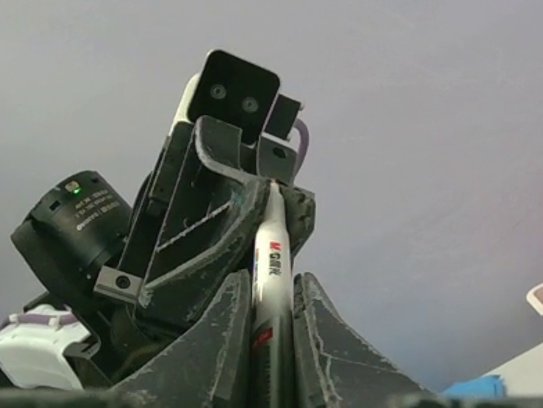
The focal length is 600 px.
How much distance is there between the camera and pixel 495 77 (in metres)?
0.767

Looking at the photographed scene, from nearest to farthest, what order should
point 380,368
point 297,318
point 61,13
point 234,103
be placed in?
point 380,368
point 297,318
point 234,103
point 61,13

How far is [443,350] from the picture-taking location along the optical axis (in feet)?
2.749

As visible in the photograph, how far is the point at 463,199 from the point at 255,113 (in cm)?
54.5

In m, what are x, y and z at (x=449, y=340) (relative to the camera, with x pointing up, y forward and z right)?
(-0.193, 0.835, 0.251)

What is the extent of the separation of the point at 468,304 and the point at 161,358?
800mm

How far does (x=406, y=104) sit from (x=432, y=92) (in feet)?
0.122

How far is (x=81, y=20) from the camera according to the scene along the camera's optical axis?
0.731m

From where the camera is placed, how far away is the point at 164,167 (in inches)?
10.67

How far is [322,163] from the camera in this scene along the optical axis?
0.780 meters

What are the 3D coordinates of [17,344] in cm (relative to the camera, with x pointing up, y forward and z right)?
(-11.6, 49.1, -20.9)

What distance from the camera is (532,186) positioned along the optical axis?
79.8 cm

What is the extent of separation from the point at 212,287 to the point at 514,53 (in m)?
0.680

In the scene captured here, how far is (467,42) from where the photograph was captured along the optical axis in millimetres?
757

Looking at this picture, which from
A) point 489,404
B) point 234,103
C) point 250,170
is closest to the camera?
point 489,404

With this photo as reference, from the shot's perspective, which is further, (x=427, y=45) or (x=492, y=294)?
(x=492, y=294)

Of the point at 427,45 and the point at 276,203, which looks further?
the point at 427,45

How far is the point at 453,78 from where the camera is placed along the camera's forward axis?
30.12 inches

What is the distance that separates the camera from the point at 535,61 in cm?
76.5

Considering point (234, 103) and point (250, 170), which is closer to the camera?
point (250, 170)

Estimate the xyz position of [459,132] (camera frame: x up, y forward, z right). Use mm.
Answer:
(93, 779, 245)

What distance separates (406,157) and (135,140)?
1.150ft

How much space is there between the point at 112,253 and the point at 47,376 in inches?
8.64
